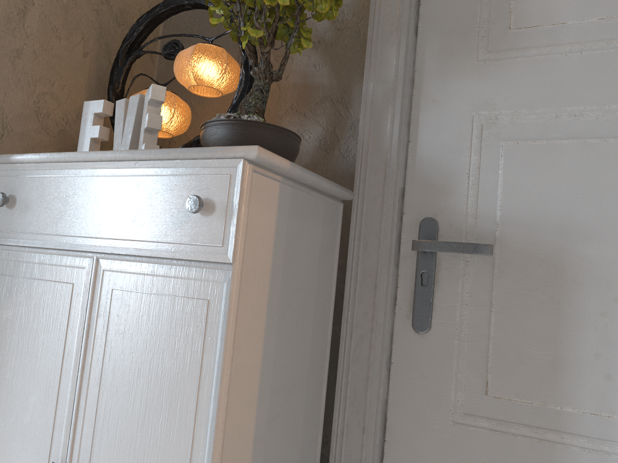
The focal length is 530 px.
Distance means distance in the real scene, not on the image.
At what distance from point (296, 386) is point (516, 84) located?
0.70 metres

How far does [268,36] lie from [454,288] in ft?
1.97

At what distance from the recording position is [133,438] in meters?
0.83

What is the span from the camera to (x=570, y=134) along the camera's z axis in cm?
98

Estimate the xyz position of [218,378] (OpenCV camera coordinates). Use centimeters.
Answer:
(-16, 21, 77)

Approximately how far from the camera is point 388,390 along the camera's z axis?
1062 millimetres

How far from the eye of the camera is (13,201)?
1017 millimetres

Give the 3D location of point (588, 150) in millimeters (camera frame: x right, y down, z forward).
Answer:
(461, -146, 961)

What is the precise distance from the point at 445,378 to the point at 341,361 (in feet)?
0.67

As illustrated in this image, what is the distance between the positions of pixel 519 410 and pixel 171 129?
927 millimetres

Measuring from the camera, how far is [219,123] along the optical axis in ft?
3.11

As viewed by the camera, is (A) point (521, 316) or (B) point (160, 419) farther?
(A) point (521, 316)

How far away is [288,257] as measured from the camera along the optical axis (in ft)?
2.98

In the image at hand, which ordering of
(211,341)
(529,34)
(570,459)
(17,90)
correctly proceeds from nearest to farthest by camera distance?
1. (211,341)
2. (570,459)
3. (529,34)
4. (17,90)

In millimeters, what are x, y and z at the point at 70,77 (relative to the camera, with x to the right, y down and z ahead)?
(-610, -360, 1249)

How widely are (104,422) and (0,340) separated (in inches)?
12.0

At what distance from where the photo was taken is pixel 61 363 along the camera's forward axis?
0.91 metres

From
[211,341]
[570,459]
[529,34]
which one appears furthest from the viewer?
[529,34]

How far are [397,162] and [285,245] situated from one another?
1.08ft

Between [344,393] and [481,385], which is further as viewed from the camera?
[344,393]

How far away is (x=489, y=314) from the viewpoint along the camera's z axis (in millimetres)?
1003

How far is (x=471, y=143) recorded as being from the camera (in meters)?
1.05

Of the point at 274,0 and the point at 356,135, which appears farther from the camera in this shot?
the point at 356,135
